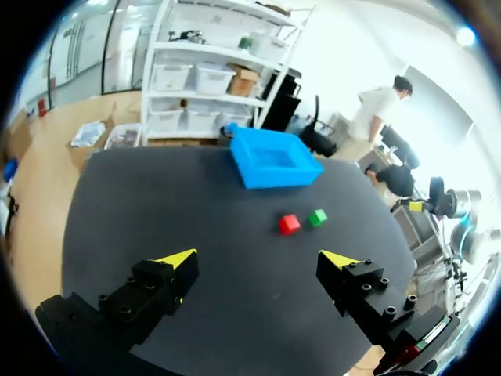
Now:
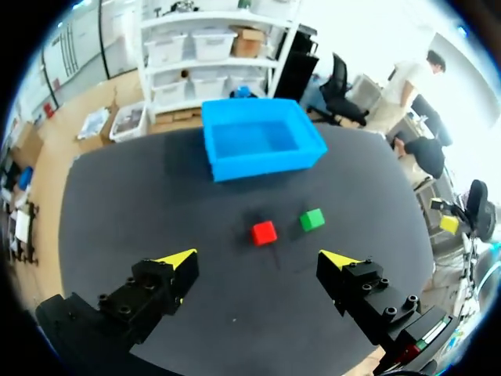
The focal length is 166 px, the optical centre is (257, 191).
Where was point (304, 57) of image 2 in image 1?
[288, 98]
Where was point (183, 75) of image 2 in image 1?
[182, 104]
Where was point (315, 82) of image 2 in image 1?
[296, 122]
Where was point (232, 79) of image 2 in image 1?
[224, 115]
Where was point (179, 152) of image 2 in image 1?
[212, 163]
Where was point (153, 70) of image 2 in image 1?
[156, 93]
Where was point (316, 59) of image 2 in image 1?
[298, 101]
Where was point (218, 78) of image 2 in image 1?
[211, 113]
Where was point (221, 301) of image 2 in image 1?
[264, 278]
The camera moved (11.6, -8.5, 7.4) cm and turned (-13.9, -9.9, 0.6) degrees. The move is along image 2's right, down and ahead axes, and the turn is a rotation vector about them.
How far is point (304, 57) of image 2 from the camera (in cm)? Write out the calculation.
In image 1: (288, 98)
Lens distortion: too large to triangulate
Depth ≈ 112.5 cm
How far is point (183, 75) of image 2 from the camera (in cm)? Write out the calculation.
In image 1: (182, 104)
Lens distortion: too large to triangulate
Depth ≈ 93.5 cm
